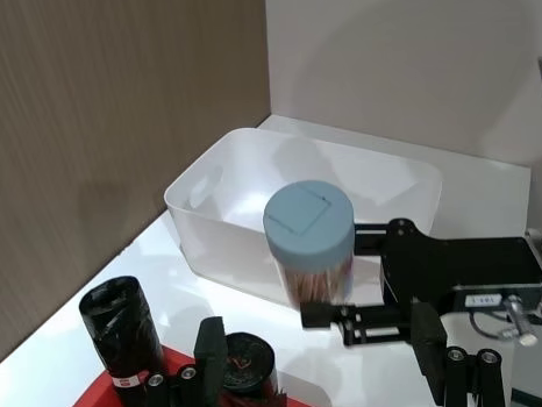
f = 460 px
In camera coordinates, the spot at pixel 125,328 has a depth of 355 millimeters.
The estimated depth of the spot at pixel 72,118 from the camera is 513 millimeters.
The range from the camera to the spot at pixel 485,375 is 152 millimeters.
